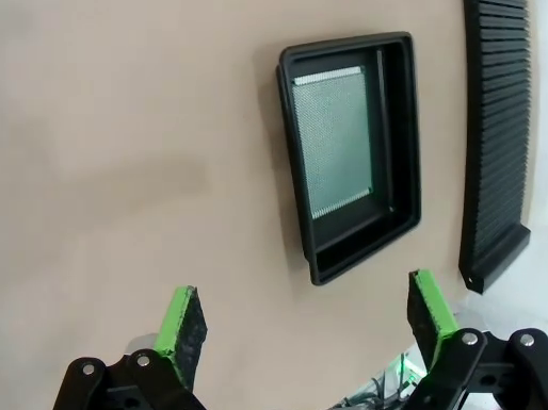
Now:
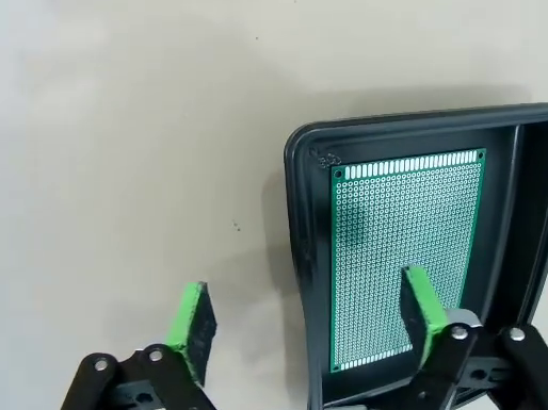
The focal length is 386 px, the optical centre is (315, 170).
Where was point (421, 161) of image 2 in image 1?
[332, 72]
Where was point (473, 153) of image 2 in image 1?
[358, 67]
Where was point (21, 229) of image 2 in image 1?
[120, 137]
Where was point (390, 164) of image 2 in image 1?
[318, 76]
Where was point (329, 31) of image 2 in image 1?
[281, 9]
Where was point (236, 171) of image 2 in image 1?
[245, 85]
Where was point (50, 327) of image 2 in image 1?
[132, 214]
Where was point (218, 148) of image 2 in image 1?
[235, 72]
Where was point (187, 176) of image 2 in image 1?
[221, 89]
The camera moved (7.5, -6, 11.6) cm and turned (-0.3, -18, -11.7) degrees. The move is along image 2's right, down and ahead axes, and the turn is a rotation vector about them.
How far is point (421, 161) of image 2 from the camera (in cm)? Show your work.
Match in image 1: (332, 72)
Lens distortion: small
Corrected for the turn = (332, 72) rotated by (0.3, 18, 11.7) degrees = (481, 81)
Shift in y = 81 - 161 = -80 px
Pixels from centre = 81 - 170 = -89 px
Depth = (focal length * move down - pixels from centre * move ahead) / shift = (386 * (-6) - (-89) * 11.6) / (-80) = (-2316 - (-1032.4)) / (-80) = -1283.6 / (-80) = 16.0 cm
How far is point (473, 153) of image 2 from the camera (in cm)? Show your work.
Match in image 1: (358, 67)
Lens distortion: too large to triangulate
Depth by eye ~ 17.0 cm
